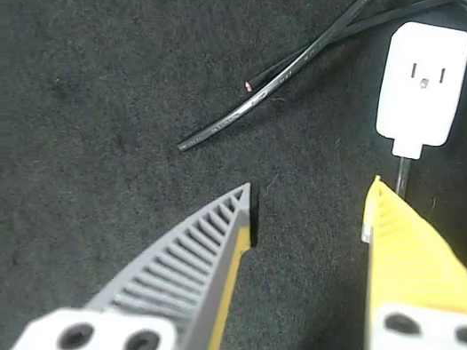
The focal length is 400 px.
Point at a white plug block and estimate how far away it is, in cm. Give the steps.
Pixel: (427, 60)
Edge pixels: (406, 156), (434, 25)
Size in pixels = √((434 - 406)² + (156 - 25)²) = 134 px
Actual size ≈ 5.7 cm
Depth = focal length × actual size / size in pixels = 400 × 5.7 / 134 = 17.0 cm
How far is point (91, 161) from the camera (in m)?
0.20
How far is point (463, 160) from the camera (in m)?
0.19
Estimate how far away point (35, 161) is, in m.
0.20
